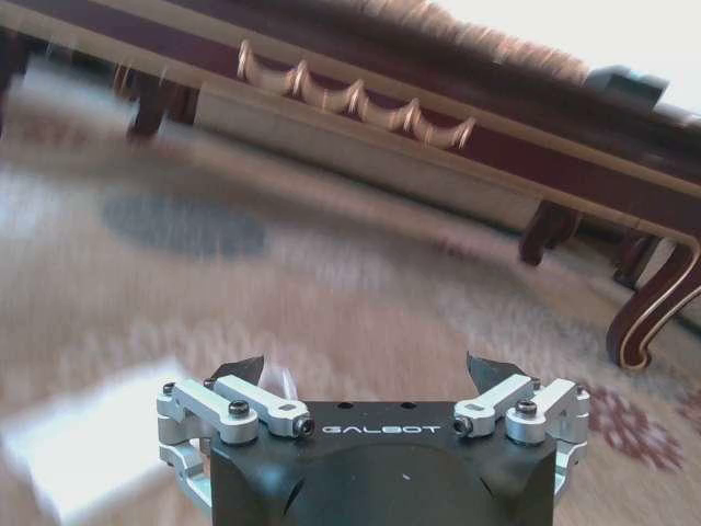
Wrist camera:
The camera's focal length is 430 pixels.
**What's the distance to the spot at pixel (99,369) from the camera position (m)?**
roughly 0.484 meters

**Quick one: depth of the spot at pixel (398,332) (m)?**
roughly 0.787 meters

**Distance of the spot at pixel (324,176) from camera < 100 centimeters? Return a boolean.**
false

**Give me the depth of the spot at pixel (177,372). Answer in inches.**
roughly 20.4 inches

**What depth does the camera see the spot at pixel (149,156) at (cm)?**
roughly 136.2 centimeters

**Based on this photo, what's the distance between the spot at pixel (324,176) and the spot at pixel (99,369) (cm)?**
roughly 158.0 centimeters

